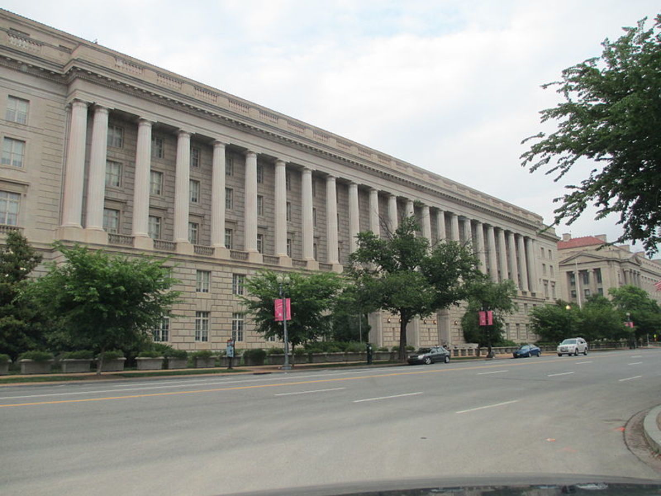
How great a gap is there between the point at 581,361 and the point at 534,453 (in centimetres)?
3273

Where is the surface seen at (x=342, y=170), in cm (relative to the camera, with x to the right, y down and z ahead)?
(125, -822, 5716)

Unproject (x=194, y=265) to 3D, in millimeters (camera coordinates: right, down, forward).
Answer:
(-10484, 1382, 41844)

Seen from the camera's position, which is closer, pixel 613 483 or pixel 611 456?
pixel 613 483

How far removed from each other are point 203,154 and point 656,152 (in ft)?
131

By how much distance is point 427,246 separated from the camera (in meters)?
45.7

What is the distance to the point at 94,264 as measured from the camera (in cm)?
2614

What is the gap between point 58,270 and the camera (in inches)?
1077

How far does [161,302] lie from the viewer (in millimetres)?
28594

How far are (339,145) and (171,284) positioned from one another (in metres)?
32.6

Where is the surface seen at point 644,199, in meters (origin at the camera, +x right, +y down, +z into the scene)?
(8.41, -1.31, 14.53)

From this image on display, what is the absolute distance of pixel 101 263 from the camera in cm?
2650

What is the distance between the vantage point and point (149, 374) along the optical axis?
28469 millimetres

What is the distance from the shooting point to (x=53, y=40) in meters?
43.4

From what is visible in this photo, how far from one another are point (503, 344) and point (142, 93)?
51.9m

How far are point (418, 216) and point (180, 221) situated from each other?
34501 mm

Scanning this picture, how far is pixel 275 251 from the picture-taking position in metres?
49.5

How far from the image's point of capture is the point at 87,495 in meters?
6.18

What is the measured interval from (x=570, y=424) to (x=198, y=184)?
40255mm

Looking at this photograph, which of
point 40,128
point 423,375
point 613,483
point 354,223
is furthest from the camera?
point 354,223

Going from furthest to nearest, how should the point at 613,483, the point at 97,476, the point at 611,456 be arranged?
the point at 611,456 > the point at 97,476 > the point at 613,483

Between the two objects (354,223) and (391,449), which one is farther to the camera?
(354,223)

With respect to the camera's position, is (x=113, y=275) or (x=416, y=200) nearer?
(x=113, y=275)
